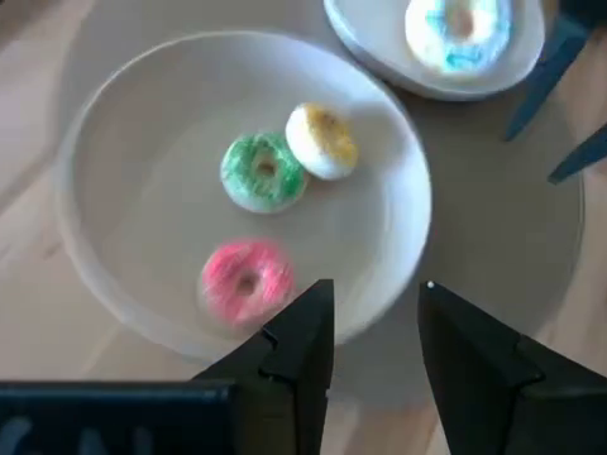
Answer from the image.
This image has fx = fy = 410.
So that the arms' paths don't cross, which object should the right-hand arm in the image handle, the blue-iced donut at [458, 30] or the pink donut at [244, 281]?
1) the blue-iced donut
2) the pink donut
=> 1
In a left-right mirrored copy of this photo, which side shows the blue-iced donut at [458, 30], right or left?
1) right
2) left
=> 2
